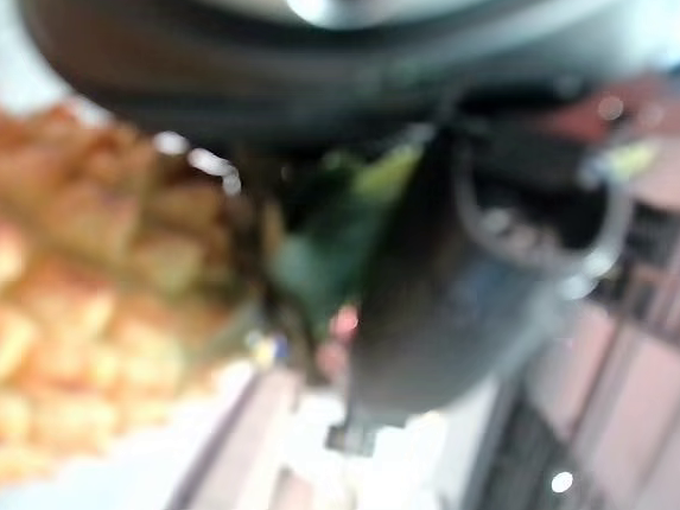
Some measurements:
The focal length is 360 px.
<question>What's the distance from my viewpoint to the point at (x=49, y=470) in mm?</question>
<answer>82</answer>
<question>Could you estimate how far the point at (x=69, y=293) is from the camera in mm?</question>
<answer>82</answer>
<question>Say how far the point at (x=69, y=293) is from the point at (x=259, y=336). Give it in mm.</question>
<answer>44</answer>
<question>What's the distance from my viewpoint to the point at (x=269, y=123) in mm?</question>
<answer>66</answer>
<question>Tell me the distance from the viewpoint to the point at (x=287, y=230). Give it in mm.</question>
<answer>88</answer>
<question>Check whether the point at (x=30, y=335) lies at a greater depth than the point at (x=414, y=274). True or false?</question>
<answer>True</answer>
